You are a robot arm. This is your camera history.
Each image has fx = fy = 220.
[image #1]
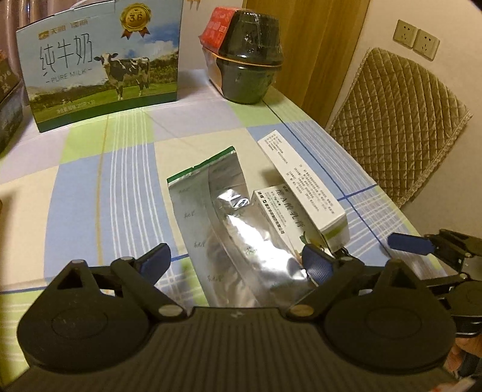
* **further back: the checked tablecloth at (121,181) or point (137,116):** point (137,116)
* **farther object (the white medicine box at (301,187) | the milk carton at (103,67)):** the milk carton
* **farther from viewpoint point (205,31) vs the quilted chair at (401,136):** the quilted chair at (401,136)
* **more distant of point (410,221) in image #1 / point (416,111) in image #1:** point (410,221) in image #1
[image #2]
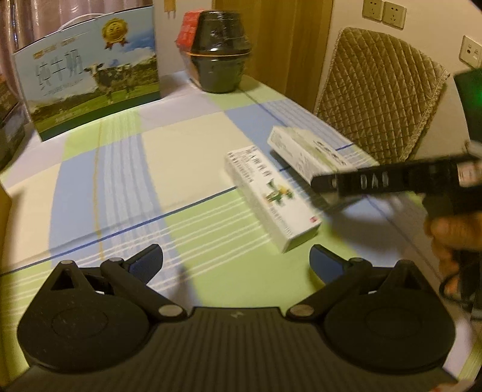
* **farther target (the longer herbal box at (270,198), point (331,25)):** point (331,25)
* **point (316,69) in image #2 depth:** 31 inches
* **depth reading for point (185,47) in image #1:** 32 inches
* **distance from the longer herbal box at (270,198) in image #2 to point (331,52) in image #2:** 33 inches
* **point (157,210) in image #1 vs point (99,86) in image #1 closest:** point (157,210) in image #1
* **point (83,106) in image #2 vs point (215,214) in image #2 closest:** point (215,214) in image #2
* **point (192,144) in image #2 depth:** 12 inches
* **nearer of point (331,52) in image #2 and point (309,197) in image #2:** point (309,197) in image #2
